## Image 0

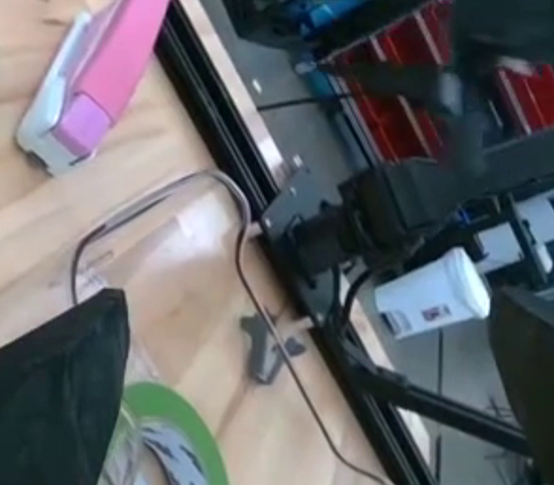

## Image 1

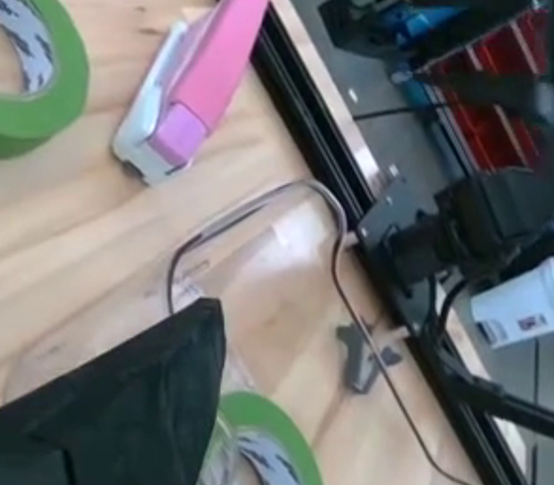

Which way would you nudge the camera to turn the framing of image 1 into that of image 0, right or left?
right
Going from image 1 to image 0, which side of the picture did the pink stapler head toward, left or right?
left
